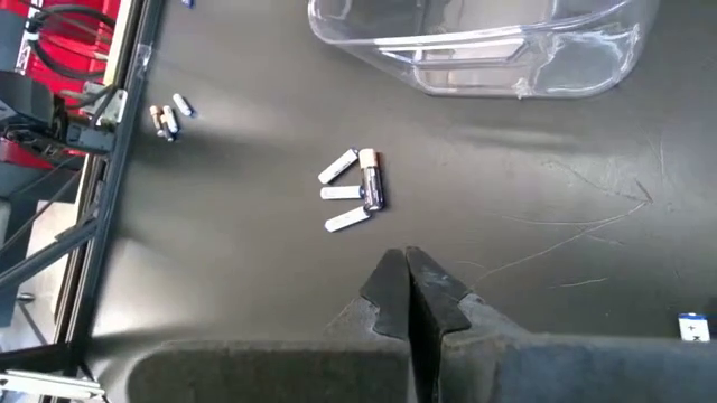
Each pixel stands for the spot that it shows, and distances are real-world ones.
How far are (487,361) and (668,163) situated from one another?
211 millimetres

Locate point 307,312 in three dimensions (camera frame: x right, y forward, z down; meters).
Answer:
(-0.051, 0.325, 0.097)

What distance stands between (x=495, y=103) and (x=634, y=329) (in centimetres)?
15.8

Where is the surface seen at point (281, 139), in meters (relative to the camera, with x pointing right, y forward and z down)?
(-0.084, 0.369, -0.066)

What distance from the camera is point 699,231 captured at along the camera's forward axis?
0.603ft

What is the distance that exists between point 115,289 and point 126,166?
0.624ft

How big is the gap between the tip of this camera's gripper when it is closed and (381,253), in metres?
0.181

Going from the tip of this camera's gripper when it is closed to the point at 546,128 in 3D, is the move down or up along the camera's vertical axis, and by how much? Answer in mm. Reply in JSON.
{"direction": "up", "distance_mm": 67}

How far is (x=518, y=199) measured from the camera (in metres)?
0.235

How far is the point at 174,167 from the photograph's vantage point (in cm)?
48.5

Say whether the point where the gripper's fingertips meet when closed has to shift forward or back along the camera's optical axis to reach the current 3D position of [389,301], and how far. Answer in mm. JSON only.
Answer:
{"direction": "back", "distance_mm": 38}

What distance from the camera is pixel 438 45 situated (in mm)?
171

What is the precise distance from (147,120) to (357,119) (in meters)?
0.401

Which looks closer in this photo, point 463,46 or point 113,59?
point 463,46

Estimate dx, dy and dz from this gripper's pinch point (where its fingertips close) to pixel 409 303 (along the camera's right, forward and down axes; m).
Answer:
(-0.001, -0.028, 0.004)

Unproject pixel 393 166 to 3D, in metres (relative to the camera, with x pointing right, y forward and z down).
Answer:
(0.023, 0.291, -0.030)

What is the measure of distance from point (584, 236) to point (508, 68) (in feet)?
0.397

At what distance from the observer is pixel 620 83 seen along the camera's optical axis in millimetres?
210

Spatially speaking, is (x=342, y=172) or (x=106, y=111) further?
(x=106, y=111)

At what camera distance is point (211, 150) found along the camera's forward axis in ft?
1.442

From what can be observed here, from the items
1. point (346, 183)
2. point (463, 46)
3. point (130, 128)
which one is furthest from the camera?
point (130, 128)

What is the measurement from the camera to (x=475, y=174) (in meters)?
0.253

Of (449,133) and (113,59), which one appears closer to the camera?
(449,133)

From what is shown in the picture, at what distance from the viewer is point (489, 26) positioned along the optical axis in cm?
25.9

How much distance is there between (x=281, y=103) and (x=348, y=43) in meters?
0.194

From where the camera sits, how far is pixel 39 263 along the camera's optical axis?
543 mm

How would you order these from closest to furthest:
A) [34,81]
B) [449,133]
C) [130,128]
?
[449,133] → [34,81] → [130,128]
